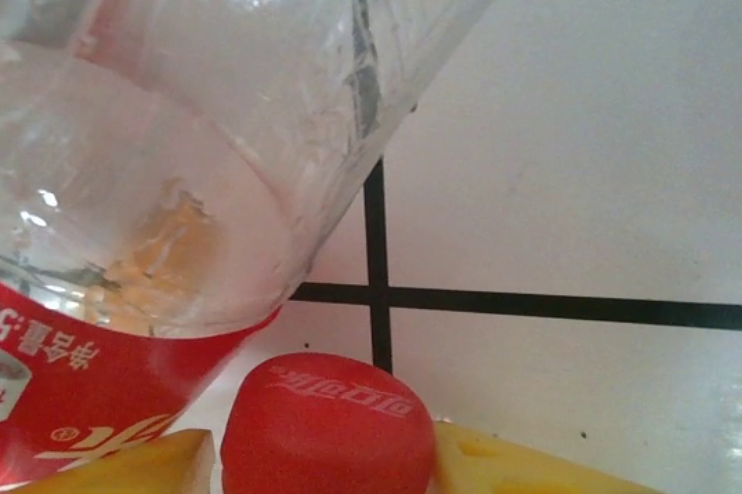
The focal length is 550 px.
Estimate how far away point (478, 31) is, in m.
0.085
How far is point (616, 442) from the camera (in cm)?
9.0
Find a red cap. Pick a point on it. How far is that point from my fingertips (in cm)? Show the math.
Where the fingertips would meet: at (311, 455), depth ≈ 9.3 cm
Red cap: at (329, 447), depth ≈ 7.1 cm
Ahead = object depth - fingertip depth = 7.1 - 9.3 = -2.2 cm
Right of the fingertips ≈ 0.2 cm
Down from the fingertips ≈ -0.9 cm
Distance = √(ahead² + right² + down²) = √((-2.2)² + 0.2² + (-0.9)²) = 2.4 cm
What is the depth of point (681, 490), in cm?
8.7
